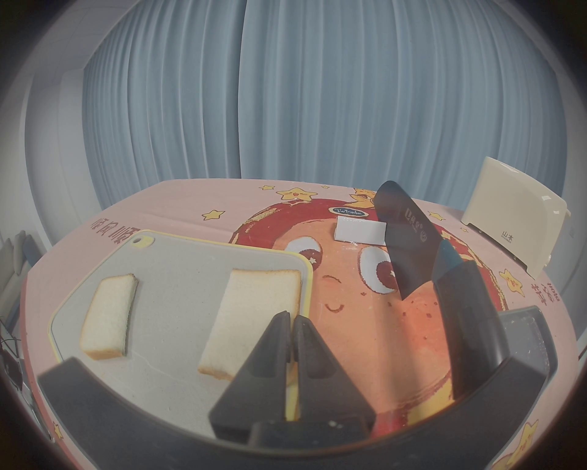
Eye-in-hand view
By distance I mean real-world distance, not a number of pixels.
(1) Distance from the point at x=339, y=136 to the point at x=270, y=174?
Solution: 436 mm
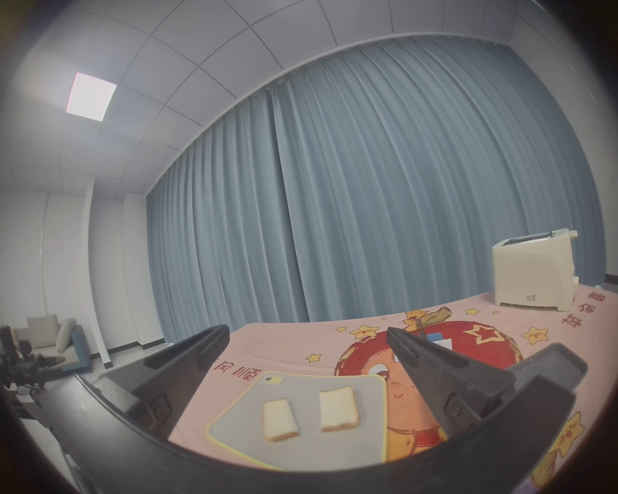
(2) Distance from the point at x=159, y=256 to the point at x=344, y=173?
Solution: 2883 mm
